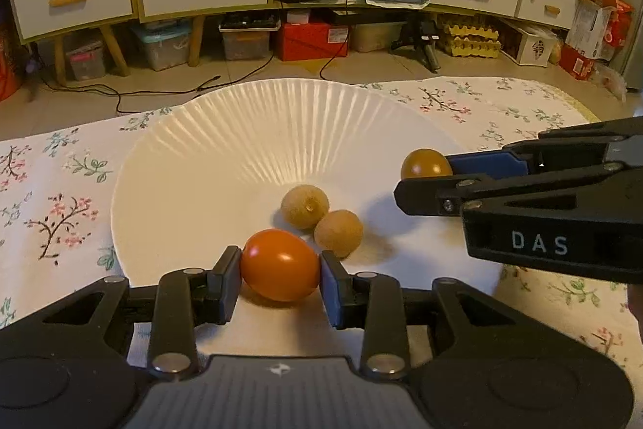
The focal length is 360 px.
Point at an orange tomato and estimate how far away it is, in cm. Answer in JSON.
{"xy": [280, 267], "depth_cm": 13.9}
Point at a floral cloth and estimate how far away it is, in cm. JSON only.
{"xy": [4, 226], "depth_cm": 20.2}
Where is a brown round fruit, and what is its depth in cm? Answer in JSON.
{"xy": [424, 162], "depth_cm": 17.3}
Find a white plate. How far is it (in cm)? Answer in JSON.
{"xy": [207, 177], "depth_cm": 21.6}
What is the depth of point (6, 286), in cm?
16.9
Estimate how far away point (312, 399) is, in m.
0.052
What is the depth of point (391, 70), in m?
1.107
